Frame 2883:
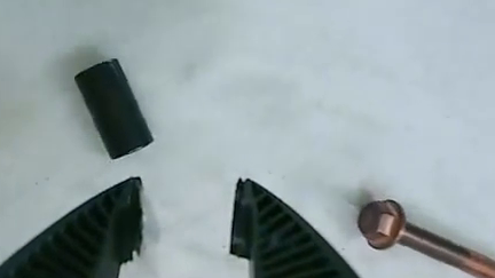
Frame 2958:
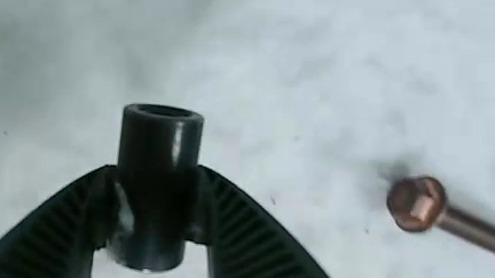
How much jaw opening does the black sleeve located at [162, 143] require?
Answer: 0.8 inches.
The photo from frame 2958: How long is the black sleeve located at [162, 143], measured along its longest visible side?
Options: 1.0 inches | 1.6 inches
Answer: 1.6 inches
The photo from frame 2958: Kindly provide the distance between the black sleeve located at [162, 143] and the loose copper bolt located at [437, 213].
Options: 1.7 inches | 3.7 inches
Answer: 3.7 inches
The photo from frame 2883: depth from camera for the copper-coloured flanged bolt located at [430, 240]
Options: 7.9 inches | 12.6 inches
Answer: 7.9 inches
